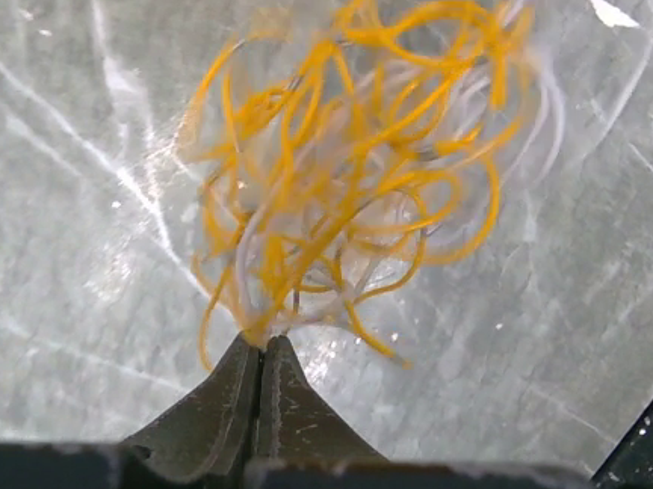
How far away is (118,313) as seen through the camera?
24.0 centimetres

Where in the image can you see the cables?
(354, 168)

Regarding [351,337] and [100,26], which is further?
[351,337]

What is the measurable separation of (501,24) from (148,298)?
0.17 m

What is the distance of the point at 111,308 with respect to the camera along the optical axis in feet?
0.79

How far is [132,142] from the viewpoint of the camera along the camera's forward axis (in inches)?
8.92

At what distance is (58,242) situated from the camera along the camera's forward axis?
0.23m

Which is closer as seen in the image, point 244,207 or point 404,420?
point 244,207

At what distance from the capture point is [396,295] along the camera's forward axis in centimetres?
24.7

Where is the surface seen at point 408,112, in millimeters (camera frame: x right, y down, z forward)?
(31, -50, 228)

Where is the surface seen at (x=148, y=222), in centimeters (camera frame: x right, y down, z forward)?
(-7.1, -0.9, 23.3)

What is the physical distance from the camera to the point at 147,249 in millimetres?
236

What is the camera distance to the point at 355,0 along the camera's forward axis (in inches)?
8.73

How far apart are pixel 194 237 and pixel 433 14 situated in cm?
12.4

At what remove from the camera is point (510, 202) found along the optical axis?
0.795ft

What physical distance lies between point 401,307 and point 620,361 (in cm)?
10.1

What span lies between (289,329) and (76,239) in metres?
0.09

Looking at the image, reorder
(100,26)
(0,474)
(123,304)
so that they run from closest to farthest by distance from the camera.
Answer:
(0,474), (100,26), (123,304)
